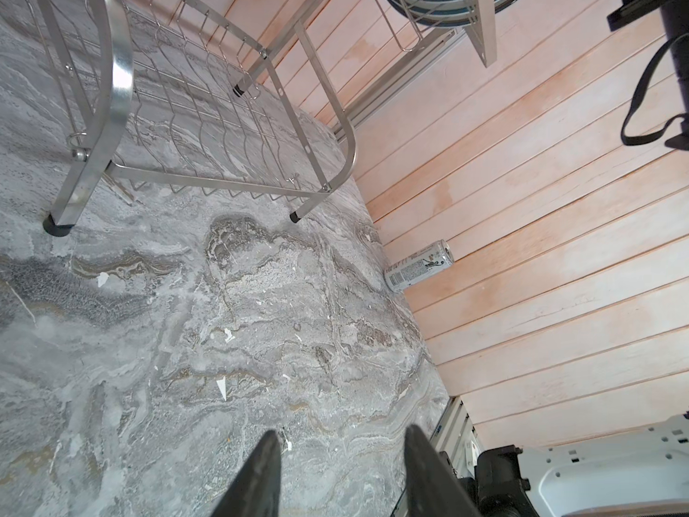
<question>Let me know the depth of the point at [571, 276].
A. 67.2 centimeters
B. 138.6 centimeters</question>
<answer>A.</answer>
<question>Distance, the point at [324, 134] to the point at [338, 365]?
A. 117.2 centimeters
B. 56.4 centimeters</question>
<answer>B.</answer>
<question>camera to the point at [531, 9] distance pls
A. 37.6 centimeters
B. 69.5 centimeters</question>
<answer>B.</answer>
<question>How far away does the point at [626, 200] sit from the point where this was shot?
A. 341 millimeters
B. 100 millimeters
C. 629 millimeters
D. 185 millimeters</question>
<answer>C.</answer>
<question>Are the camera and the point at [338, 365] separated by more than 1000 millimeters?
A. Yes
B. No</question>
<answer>B.</answer>
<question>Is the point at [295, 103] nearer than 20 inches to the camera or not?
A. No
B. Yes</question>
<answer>A.</answer>
